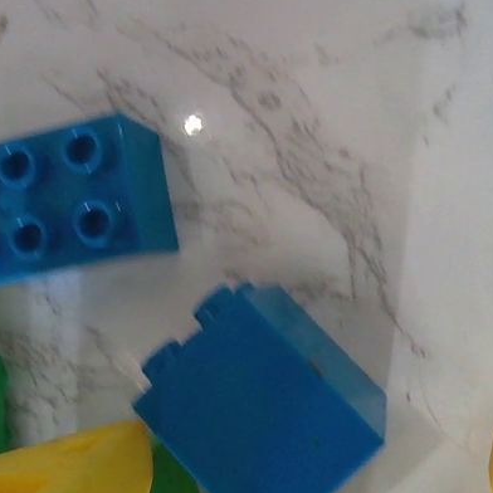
Is the gripper's horizontal pixel coordinate larger or smaller than the small blue studded plastic brick at column 73, row 195's, when x is measured from the right edge of the camera image?
A: larger
B: smaller
B
If I stand where the camera is, which way do I move my hand to go from the small blue studded plastic brick at column 73, row 195 to the blue lego at column 265, row 411, left or right?
A: right
B: left
A
If a scanner read this picture from top to bottom, which of the blue lego at column 265, row 411 or the small blue studded plastic brick at column 73, row 195 would get scanned first?
A: the small blue studded plastic brick
B: the blue lego
A
